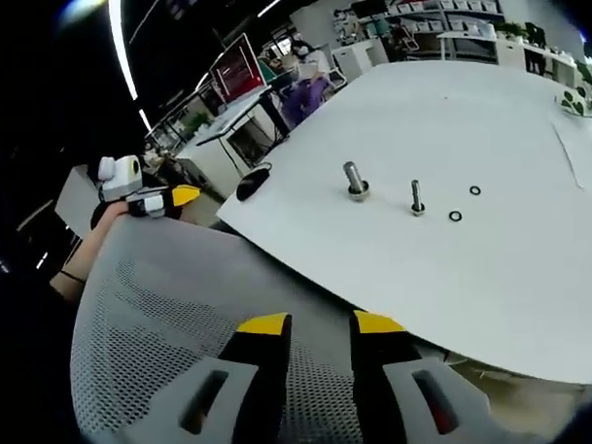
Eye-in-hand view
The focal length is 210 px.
1. the thick stud seen at <355, 180> or the thin stud seen at <416, 197> nearer to camera
the thin stud
2. Taking 20 cm as the threshold, is the surface at <327, 195> beyond it from the camera? Write 1 for yes and 0 for no.
1
3. Which is farther from the spot the photo was taken from, the surface at <197, 97> or the surface at <253, 130>?
the surface at <197, 97>
4. Q: distance between the thick stud seen at <355, 180> and the thin stud seen at <416, 197>?
~10.2 cm
